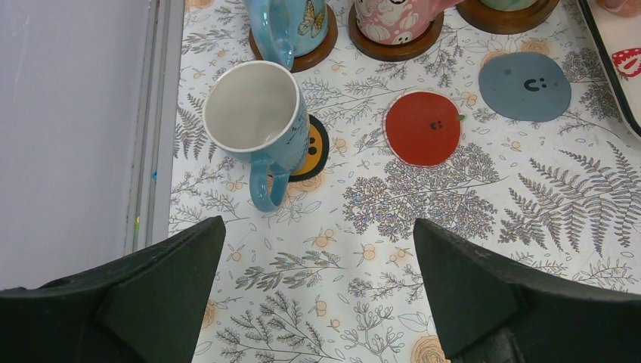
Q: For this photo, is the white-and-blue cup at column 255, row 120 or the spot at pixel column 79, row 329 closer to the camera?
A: That would be the spot at pixel column 79, row 329.
